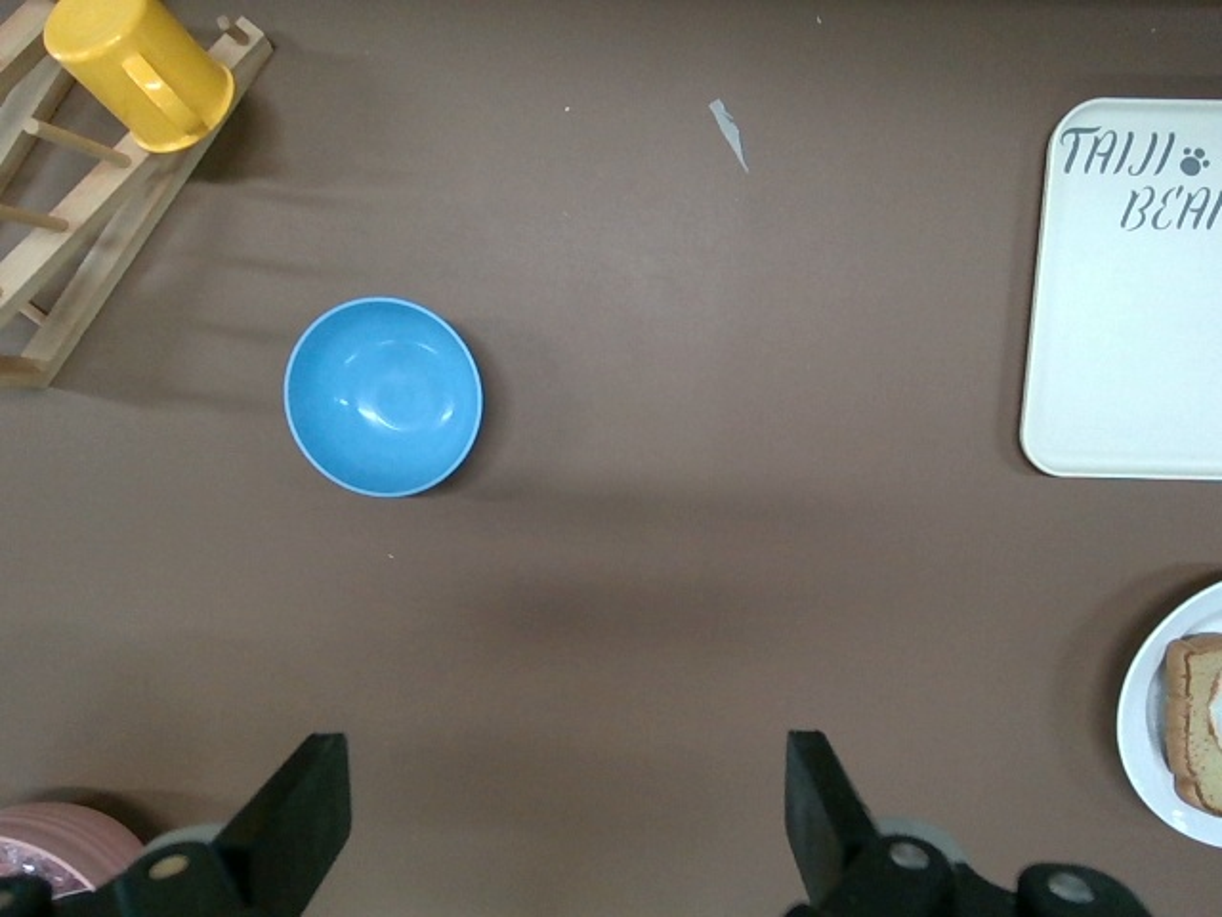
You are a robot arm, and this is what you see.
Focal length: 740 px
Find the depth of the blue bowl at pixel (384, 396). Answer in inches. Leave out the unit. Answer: 21.1
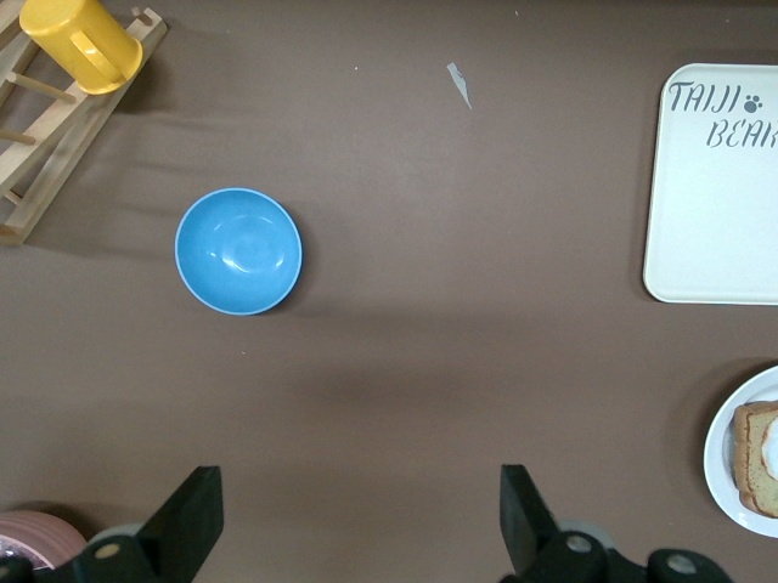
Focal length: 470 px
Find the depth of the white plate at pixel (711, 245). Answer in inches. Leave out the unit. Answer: 21.3
